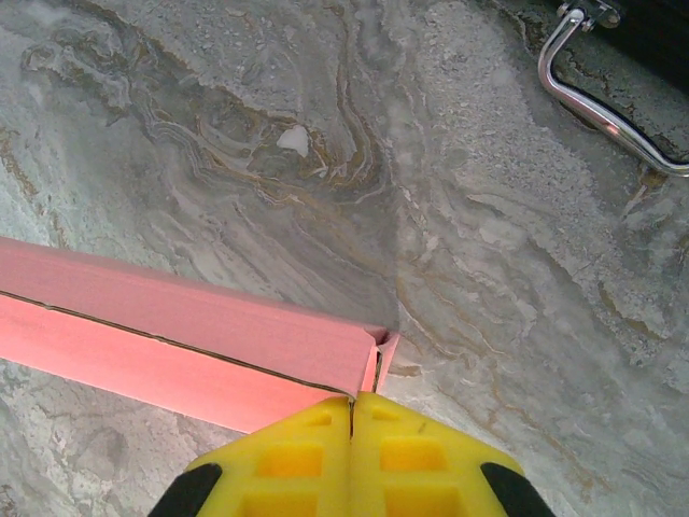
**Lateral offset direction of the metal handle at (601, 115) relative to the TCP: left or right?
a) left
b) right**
b

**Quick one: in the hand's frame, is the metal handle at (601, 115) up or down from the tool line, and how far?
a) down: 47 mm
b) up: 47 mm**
b

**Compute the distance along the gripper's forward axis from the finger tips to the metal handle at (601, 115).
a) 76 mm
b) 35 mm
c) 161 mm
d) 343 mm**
c

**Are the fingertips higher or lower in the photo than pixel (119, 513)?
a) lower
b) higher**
b

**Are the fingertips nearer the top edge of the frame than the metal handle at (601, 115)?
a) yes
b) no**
b

